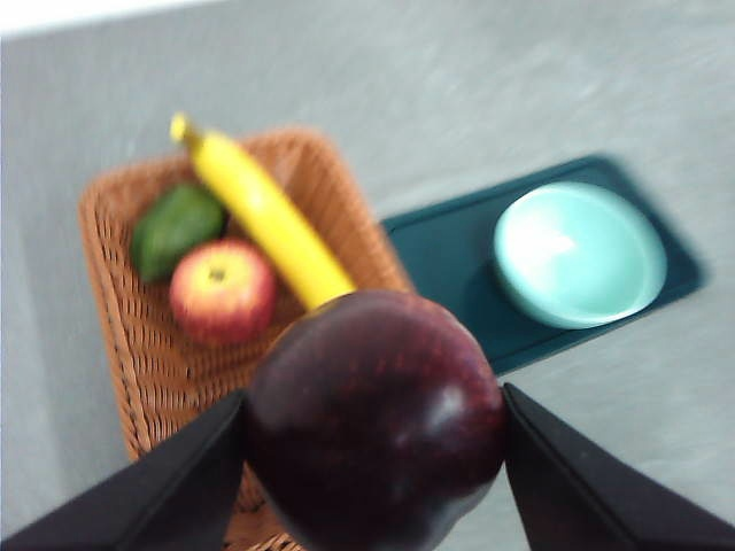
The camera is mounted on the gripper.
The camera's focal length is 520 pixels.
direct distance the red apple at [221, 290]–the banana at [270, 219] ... 0.074 m
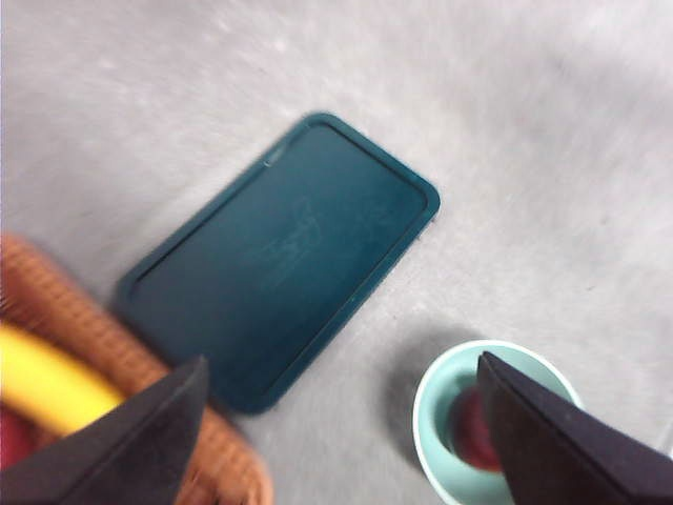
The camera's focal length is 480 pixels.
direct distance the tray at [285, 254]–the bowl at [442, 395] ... 0.174 m
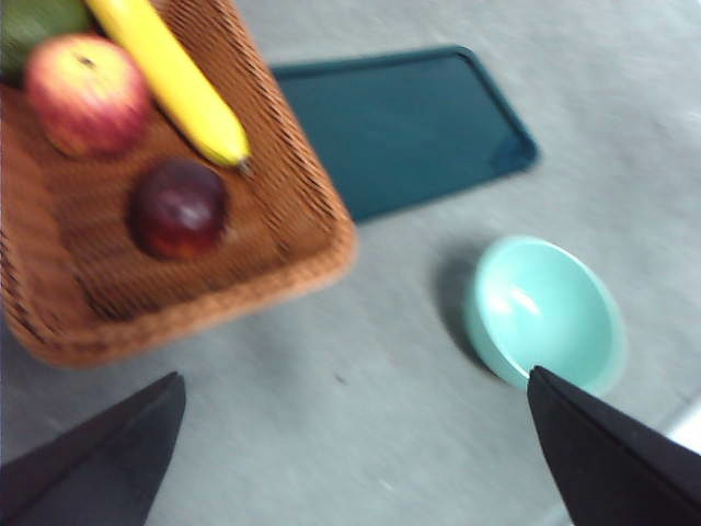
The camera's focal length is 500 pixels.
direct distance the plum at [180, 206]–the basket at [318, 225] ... 0.090 m
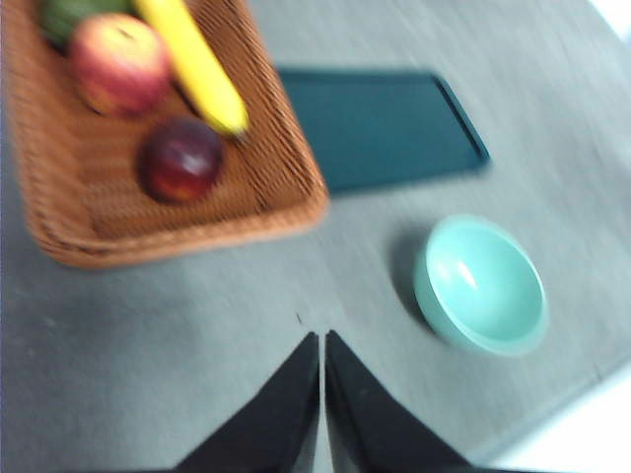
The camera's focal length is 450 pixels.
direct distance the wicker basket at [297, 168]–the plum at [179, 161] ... 0.092 m
